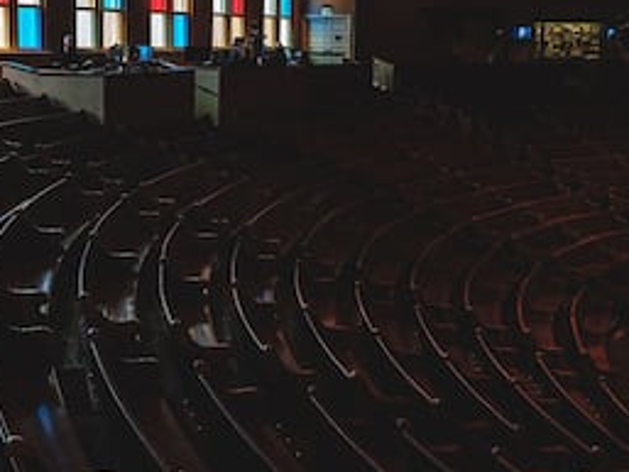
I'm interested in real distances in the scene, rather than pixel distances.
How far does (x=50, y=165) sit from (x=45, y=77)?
9.22 feet

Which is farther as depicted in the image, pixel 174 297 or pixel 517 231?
pixel 517 231

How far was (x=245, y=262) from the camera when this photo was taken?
727 centimetres

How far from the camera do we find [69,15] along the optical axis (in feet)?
50.5

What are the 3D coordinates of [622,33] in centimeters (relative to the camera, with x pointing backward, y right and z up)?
(-670, 189, 126)

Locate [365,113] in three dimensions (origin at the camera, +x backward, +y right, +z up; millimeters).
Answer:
(-14877, 708, 1714)

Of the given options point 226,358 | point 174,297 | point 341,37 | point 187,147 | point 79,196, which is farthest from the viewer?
point 341,37

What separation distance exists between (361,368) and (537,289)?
481 cm

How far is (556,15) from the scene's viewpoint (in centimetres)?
2307

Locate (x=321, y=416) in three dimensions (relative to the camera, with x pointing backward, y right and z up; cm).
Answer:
(-396, 2, -66)

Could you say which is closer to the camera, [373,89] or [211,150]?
[211,150]

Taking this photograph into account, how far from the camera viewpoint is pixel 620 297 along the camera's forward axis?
35.4 ft

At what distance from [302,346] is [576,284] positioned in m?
5.61

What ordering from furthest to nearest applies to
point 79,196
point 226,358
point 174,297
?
point 79,196 → point 174,297 → point 226,358

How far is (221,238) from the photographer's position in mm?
7381

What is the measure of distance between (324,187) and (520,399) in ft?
17.4

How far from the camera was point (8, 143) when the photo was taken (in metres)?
8.79

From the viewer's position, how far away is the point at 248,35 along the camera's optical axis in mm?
20196

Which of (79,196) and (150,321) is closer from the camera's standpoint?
(150,321)

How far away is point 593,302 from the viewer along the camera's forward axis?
34.6 ft

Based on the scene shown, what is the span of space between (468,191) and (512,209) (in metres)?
0.67

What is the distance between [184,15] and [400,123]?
5819mm

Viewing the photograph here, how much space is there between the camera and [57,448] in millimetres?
3496
